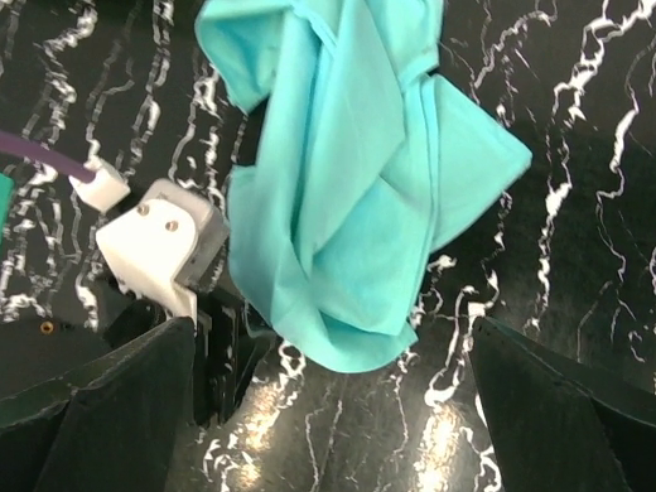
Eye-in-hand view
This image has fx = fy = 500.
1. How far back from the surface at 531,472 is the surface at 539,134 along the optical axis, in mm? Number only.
292
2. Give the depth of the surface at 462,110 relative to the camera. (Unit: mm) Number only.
402
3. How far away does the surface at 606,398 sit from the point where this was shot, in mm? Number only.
83
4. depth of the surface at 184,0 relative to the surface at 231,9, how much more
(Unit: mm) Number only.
92
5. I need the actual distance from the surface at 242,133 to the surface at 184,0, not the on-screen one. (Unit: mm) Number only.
145
